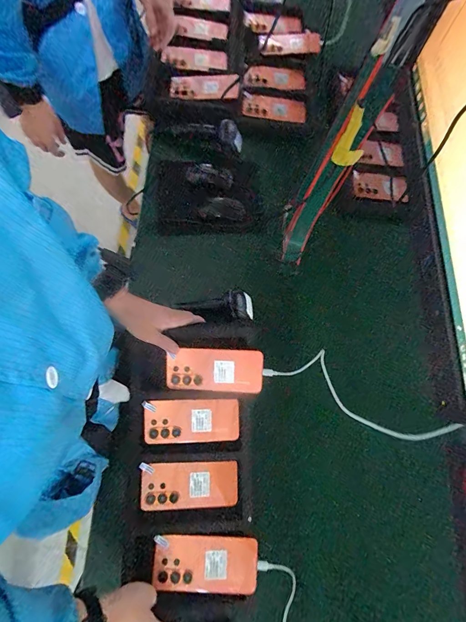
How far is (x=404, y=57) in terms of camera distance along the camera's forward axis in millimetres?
377

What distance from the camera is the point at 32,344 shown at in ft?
0.91

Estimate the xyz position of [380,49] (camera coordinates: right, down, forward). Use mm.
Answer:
(174, -309, 382)

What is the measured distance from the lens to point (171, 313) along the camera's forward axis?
553mm

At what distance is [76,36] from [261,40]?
1.711ft

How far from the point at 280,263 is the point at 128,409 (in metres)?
0.42

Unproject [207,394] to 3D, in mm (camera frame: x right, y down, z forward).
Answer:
(-45, 150, 582)

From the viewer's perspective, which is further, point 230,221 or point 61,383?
point 230,221

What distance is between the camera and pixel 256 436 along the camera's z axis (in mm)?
583

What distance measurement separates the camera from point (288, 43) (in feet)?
3.02

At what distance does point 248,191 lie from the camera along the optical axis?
0.77 meters

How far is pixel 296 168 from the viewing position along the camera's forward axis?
0.78 metres

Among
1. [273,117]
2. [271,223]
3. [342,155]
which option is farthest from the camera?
[273,117]

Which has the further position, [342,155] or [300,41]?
[300,41]

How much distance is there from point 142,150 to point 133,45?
2.615 ft

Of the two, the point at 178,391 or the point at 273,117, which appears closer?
the point at 178,391

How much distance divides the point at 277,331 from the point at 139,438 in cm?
32.7

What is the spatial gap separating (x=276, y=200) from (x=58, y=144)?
0.57m

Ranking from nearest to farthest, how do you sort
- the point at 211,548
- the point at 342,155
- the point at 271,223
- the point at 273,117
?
1. the point at 342,155
2. the point at 211,548
3. the point at 271,223
4. the point at 273,117

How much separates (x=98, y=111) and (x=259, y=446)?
2.773ft

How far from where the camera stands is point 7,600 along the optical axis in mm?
343

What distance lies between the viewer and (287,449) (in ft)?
1.88

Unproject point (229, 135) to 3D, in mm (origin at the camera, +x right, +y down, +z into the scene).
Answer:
(-8, -418, 773)
